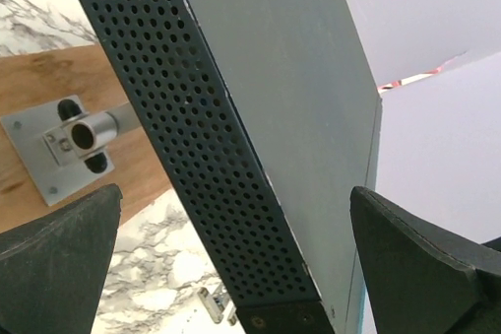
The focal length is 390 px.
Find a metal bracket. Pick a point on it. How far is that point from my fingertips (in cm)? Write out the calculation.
Where the fingertips would meet: at (234, 194), depth ≈ 14.9 cm
Metal bracket: at (35, 130), depth ≈ 40.3 cm
Forward = object depth − fingertip depth = 40.3 − 14.9 = 25.4 cm
Right of the fingertips ≈ -22.1 cm
Down from the fingertips ≈ -3.5 cm
Total distance = √(forward² + right² + down²) = √(25.4² + (-22.1)² + (-3.5)²) = 33.8 cm
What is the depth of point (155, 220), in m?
0.53
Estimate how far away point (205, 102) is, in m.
0.14
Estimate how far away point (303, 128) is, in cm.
20.3
